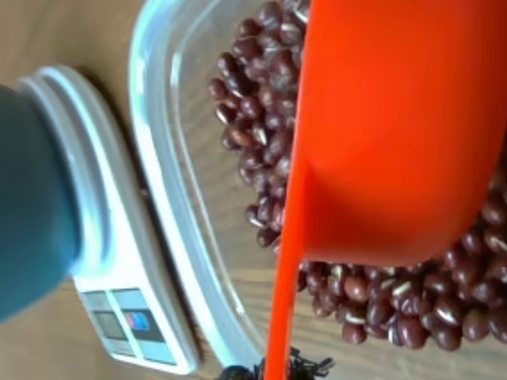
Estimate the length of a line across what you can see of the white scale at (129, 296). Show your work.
Physical span ≈ 21.2 cm
Edge pixels: (50, 67), (152, 366)
Span in pixels = √((152 - 50)² + (366 - 67)²) = 316 px
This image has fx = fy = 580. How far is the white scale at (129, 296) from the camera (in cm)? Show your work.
Distance from the camera = focal length · physical span / span in pixels = 580 · 21.2 / 316 = 38.9 cm
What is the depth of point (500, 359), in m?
0.182
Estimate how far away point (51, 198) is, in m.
0.335
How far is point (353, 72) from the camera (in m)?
0.090
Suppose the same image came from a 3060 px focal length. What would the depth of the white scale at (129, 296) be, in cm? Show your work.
Distance from the camera = focal length · physical span / span in pixels = 3060 · 21.2 / 316 = 205.3 cm
